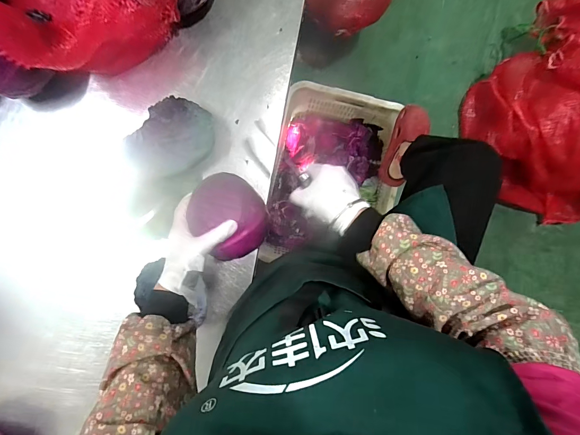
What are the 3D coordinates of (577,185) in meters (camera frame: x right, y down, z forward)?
(1.113, -0.124, 1.266)

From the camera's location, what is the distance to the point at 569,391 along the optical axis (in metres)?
0.239

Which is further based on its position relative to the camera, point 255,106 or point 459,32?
point 459,32

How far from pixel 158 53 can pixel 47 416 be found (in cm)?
70.3

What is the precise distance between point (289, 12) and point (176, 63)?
230 mm

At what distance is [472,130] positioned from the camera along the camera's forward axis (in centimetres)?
135.0

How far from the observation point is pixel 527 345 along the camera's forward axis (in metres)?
0.307

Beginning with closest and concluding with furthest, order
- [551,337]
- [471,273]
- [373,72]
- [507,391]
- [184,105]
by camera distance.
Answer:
[507,391], [551,337], [471,273], [184,105], [373,72]

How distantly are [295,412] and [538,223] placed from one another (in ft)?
5.235

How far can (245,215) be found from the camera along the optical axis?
1.545 feet

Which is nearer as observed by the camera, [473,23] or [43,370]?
[43,370]

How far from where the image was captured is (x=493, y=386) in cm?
21.6

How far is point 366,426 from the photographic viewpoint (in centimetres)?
21.2

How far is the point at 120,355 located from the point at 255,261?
27.5 centimetres

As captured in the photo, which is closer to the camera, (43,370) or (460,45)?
(43,370)

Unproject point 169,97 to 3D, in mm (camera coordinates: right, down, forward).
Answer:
(-210, -208, 570)

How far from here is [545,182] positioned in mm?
1344

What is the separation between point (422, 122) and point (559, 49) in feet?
1.784

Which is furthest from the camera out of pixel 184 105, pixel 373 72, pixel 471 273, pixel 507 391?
pixel 373 72

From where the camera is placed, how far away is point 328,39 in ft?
4.276

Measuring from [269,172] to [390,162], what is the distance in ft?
1.914

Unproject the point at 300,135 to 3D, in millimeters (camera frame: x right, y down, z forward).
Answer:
(40, -316, 1254)

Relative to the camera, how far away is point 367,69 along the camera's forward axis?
1.339 metres
